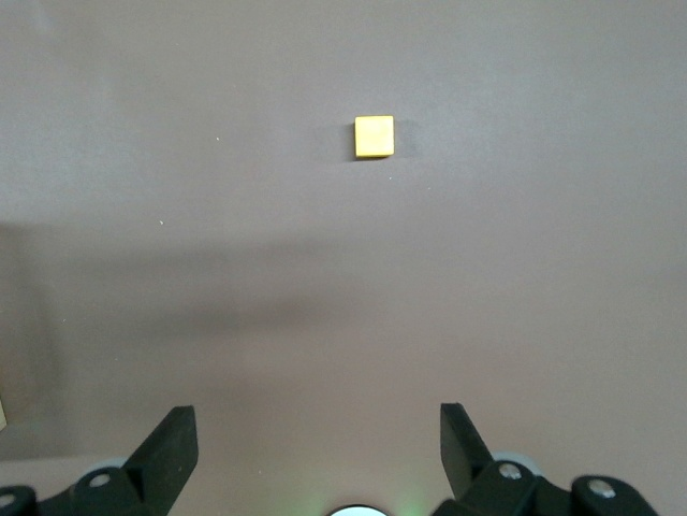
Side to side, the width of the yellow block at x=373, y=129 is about 5.0 cm.
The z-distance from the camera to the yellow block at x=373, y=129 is 55.5 cm.
